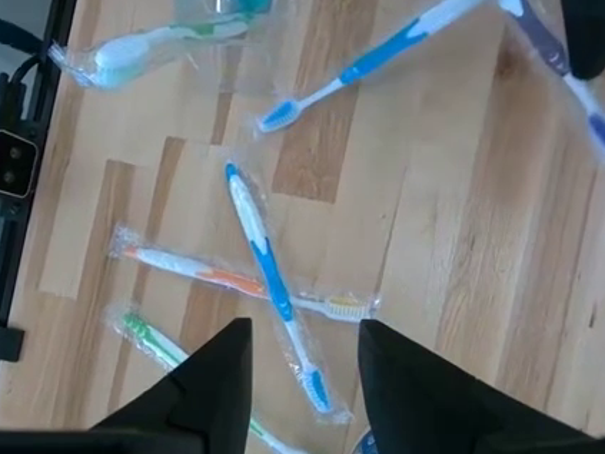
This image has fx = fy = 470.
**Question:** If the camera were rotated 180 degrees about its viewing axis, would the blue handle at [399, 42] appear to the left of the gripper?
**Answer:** yes

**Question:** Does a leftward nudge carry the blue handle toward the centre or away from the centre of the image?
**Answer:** toward the centre

